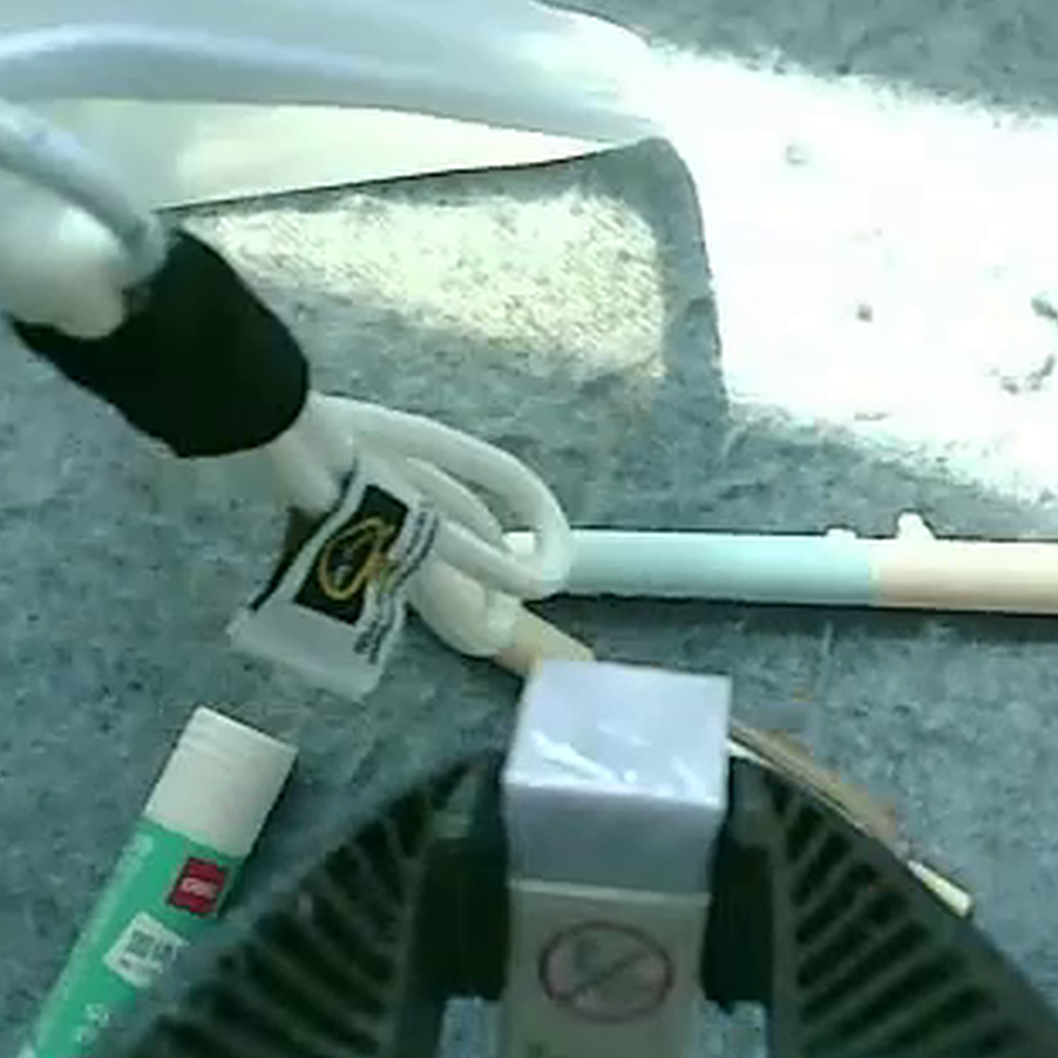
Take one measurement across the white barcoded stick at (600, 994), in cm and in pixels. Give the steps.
Actual size ≈ 1.6 cm
Edges: (505, 991), (701, 999)
Apparent size = √((701 − 505)² + (999 − 991)²) = 196 px
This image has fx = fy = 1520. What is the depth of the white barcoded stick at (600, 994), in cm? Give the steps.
Distance = focal length × actual size / apparent size = 1520 × 1.6 / 196 = 12.4 cm
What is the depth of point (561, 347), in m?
0.30
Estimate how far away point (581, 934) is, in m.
0.12
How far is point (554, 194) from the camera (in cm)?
31.5
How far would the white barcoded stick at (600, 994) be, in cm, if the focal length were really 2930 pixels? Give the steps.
Distance = focal length × actual size / apparent size = 2930 × 1.6 / 196 = 23.9 cm
